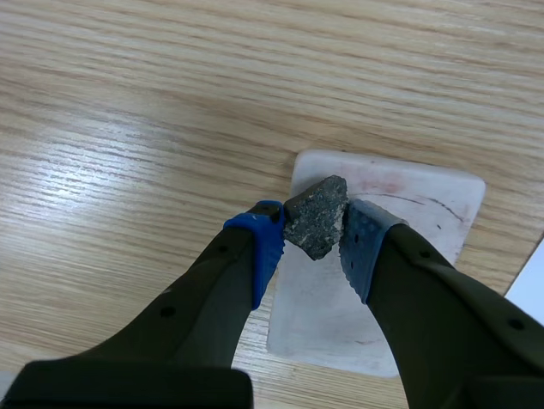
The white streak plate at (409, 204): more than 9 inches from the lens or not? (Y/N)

N

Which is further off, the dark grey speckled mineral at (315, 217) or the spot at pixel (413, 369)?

I think the dark grey speckled mineral at (315, 217).

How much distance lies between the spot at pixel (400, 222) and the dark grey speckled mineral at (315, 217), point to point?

They're about 1.2 inches apart.

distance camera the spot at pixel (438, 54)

Its depth is about 4.0 inches.

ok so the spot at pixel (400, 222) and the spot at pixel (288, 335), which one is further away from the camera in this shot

The spot at pixel (288, 335) is more distant.

